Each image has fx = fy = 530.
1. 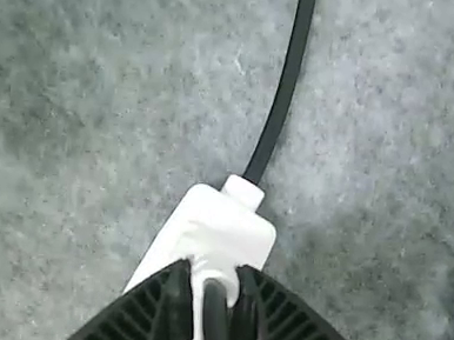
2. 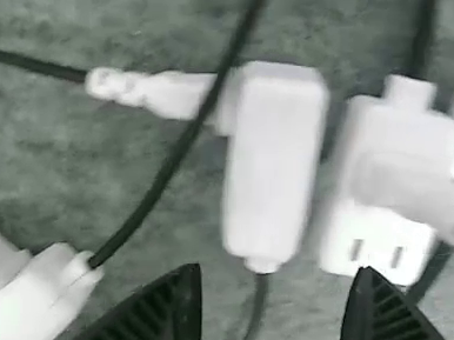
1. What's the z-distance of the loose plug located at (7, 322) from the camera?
~14.9 cm
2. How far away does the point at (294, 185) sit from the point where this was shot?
~13.2 cm
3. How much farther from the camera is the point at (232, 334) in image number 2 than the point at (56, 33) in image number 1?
2.4 cm
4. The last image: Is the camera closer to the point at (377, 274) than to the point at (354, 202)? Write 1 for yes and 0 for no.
1
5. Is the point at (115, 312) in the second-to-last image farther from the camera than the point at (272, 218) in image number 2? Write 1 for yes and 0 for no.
0
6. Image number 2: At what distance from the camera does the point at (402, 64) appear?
~15.1 cm
